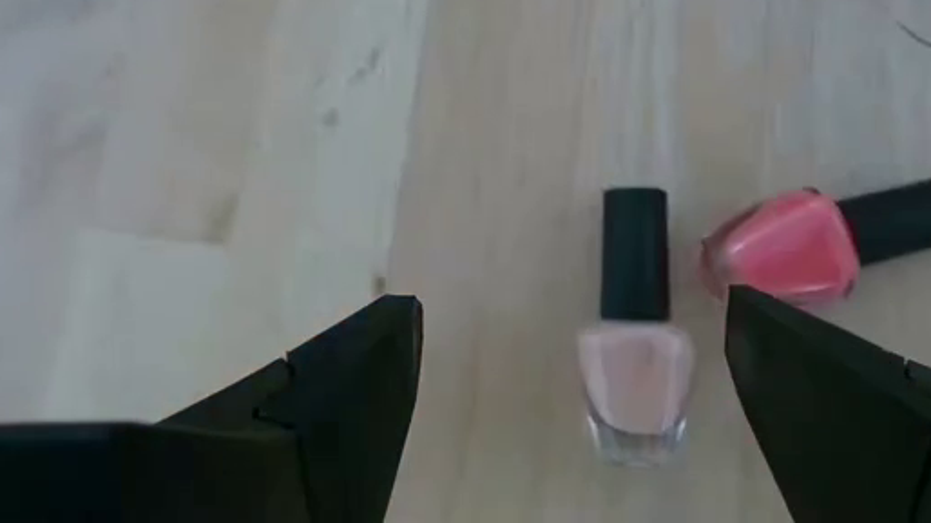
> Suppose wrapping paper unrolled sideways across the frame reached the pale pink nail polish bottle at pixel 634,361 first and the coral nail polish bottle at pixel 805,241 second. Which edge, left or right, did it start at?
left
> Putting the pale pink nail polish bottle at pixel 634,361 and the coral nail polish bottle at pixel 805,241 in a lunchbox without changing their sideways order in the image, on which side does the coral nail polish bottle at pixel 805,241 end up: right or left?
right
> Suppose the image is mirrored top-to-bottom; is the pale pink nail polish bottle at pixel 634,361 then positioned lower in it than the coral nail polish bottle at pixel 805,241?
no
